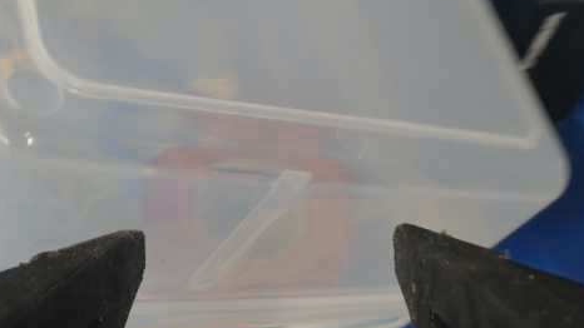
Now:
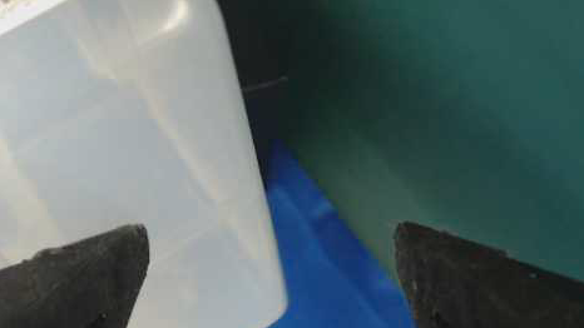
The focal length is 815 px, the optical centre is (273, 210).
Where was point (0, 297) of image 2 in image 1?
on the gripper
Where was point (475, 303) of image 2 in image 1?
on the gripper
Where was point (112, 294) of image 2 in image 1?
on the gripper
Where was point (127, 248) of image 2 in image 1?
on the gripper
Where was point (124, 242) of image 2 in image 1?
on the gripper
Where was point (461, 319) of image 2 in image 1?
on the gripper
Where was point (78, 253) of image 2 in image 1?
on the gripper
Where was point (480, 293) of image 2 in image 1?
on the gripper
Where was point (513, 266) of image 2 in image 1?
on the gripper
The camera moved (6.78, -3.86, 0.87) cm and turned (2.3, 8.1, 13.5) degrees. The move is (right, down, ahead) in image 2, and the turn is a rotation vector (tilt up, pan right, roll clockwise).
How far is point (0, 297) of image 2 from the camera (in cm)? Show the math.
In image 1: it moves with the camera, so can't triangulate
Estimated depth ≈ 10.6 cm
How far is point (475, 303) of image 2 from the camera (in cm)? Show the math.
In image 1: it moves with the camera, so can't triangulate
Estimated depth ≈ 11.1 cm
